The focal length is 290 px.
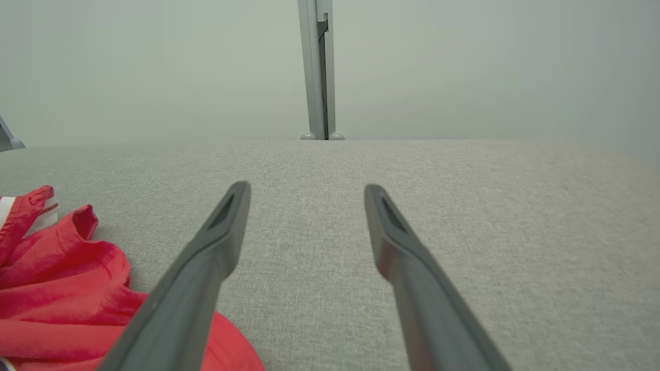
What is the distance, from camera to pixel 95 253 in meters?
0.203

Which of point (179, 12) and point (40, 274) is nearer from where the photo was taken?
point (40, 274)

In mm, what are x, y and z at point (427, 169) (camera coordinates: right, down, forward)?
(104, -18, 319)

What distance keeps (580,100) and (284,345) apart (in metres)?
0.721

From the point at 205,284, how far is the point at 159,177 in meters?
0.304

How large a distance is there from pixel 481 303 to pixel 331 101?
0.543 metres

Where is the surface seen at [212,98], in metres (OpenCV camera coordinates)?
(-0.283, -0.210, 0.673)

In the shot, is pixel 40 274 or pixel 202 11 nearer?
pixel 40 274

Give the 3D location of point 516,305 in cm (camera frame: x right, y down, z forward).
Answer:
(11.3, 7.3, 18.3)

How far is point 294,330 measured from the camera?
170mm

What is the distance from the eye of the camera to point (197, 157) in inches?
14.57

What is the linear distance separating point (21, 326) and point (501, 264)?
29.9cm

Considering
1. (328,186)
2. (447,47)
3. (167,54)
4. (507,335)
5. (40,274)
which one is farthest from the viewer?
(167,54)

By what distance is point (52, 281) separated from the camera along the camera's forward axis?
0.605 ft

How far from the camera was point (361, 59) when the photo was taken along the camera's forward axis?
1.944ft

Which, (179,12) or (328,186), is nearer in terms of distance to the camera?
(328,186)

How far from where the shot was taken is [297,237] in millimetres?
232

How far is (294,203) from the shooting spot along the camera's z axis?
268mm

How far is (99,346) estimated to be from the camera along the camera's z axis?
14.9cm

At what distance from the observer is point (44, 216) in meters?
0.250

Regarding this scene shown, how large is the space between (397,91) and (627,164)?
1.290 ft

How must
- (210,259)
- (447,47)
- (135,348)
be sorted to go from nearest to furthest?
(135,348)
(210,259)
(447,47)

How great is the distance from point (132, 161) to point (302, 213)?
27.1 centimetres
